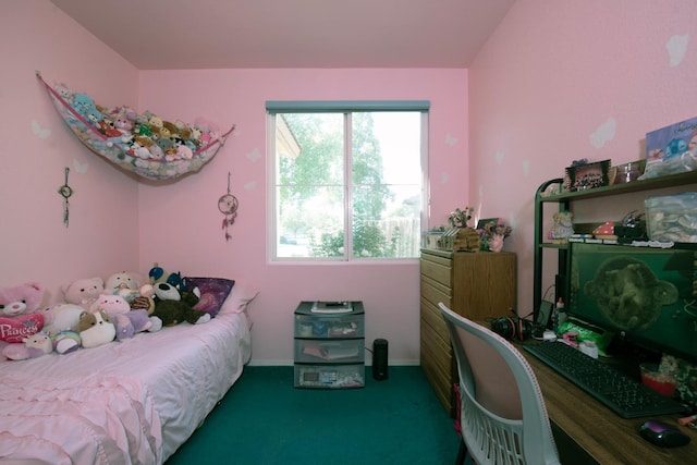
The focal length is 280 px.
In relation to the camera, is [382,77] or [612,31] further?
[382,77]

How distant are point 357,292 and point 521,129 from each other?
1.75m

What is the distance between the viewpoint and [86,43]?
79.7 inches

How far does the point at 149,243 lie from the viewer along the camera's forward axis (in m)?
2.53

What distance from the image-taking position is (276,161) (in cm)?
260

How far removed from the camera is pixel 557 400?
83cm

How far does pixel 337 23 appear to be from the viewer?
194cm

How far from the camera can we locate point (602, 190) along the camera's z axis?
1.07 meters

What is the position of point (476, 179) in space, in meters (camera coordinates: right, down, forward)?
(1.10, -0.46, 2.38)

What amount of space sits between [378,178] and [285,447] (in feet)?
6.94

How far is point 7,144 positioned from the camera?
5.17ft

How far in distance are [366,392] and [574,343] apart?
1.45m

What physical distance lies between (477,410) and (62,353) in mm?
2080

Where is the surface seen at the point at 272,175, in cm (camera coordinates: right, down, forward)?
(-70, -53, 257)

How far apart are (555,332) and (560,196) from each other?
654 mm

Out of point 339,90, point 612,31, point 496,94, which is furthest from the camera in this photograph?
point 339,90

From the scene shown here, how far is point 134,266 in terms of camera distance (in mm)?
2484

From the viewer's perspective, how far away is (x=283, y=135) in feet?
8.57

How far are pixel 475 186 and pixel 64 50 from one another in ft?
10.4

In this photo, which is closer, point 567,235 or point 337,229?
point 567,235

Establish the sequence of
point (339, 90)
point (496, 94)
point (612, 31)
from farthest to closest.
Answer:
1. point (339, 90)
2. point (496, 94)
3. point (612, 31)

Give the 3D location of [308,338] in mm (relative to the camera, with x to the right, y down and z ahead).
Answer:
(-315, 837, 2189)
